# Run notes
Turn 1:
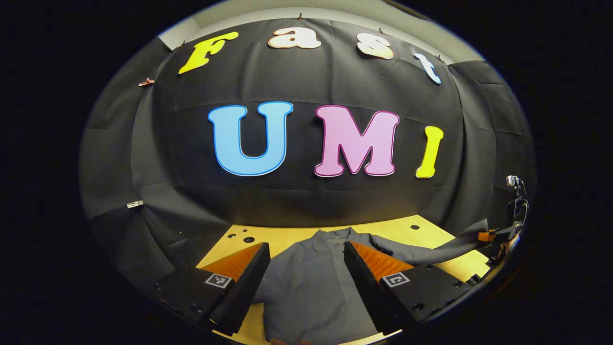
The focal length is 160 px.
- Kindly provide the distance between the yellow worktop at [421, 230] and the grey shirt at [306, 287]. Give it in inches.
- 26.8 inches
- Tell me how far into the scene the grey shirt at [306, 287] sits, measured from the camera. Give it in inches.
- 12.9 inches
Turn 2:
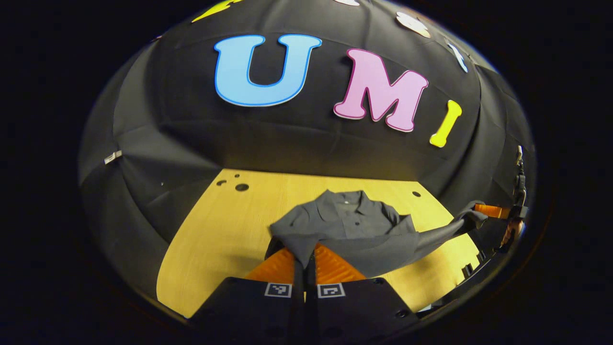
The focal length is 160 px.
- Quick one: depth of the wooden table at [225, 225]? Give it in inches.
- 15.3 inches
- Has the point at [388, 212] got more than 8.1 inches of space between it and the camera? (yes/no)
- Yes
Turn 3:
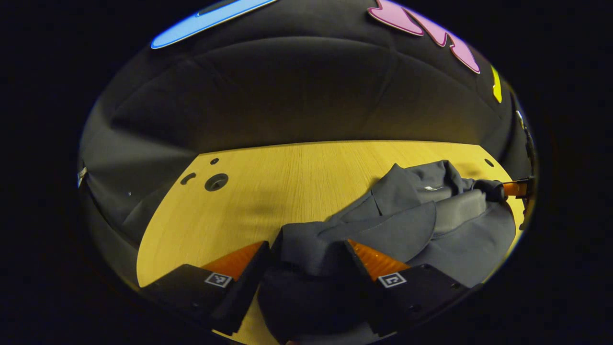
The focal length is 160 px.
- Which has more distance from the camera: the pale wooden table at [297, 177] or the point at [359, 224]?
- The pale wooden table at [297, 177]
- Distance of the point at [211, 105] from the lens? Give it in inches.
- 8.6 inches
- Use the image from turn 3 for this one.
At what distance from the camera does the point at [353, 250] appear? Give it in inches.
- 4.5 inches
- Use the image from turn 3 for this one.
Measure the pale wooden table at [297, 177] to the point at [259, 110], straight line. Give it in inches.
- 6.2 inches
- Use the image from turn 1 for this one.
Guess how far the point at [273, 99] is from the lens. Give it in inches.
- 19.7 inches
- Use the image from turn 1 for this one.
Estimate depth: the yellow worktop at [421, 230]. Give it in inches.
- 23.8 inches
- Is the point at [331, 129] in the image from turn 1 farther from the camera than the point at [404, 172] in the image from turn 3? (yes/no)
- Yes
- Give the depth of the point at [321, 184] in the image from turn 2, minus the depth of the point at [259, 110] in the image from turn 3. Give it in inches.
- 16.1 inches
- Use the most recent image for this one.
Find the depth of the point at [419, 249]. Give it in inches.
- 5.0 inches
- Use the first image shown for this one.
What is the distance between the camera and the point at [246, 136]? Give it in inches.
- 20.9 inches
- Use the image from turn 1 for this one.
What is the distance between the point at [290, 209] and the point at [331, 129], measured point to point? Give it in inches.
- 16.7 inches
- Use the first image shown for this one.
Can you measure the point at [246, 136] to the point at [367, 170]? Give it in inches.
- 20.0 inches
